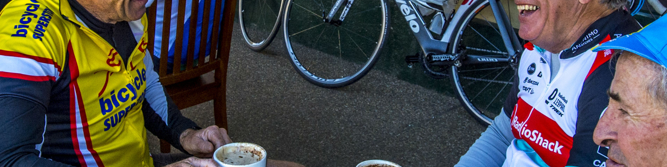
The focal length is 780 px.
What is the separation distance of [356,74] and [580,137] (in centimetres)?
291

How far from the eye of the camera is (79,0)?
6.04 ft

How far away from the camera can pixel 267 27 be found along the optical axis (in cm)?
543

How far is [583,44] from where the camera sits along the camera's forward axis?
1.84 m

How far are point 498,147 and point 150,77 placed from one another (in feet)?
3.27

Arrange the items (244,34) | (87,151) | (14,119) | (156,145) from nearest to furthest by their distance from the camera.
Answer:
1. (14,119)
2. (87,151)
3. (156,145)
4. (244,34)

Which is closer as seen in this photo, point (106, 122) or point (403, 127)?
point (106, 122)

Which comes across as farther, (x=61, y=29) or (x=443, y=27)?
(x=443, y=27)

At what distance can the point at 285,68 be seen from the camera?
5.01 meters

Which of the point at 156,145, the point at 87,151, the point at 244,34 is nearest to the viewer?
the point at 87,151

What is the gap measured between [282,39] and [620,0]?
349cm

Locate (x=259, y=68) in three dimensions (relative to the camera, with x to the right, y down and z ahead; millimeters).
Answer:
(-462, -94, 4977)

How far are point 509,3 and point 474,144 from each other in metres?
1.97

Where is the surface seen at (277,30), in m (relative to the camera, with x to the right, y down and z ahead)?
(-0.37, -0.35, 5.13)

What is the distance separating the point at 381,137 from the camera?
3.96 m

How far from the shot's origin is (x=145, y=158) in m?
2.14

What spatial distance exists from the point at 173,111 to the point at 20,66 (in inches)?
27.9

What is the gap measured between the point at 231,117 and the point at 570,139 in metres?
2.63

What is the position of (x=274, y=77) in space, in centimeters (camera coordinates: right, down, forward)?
(-36, -4, 483)

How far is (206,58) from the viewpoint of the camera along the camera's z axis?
3.49m

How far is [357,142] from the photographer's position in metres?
3.88

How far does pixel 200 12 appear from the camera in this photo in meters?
3.09

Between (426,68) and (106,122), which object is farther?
(426,68)
